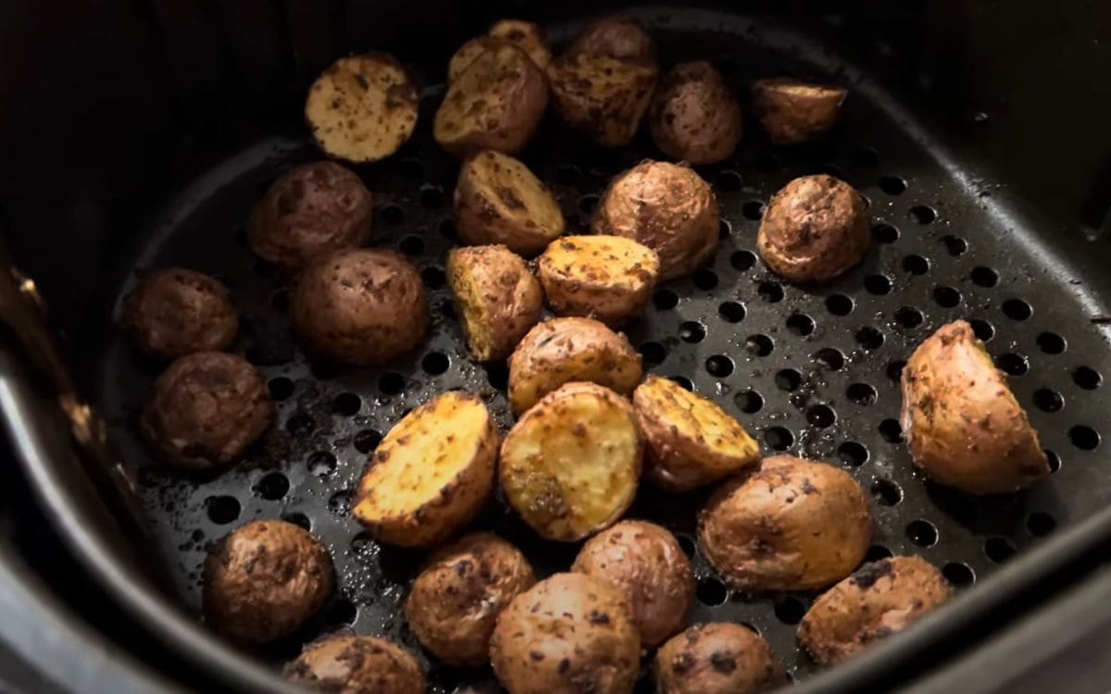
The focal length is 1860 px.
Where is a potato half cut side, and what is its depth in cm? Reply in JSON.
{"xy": [430, 472], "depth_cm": 43.9}
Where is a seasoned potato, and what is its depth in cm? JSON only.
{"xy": [967, 416], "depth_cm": 44.8}
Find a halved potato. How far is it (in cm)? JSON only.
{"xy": [572, 462], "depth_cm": 44.1}
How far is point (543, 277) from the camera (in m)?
0.479
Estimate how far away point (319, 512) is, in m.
0.457
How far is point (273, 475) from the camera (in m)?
0.463
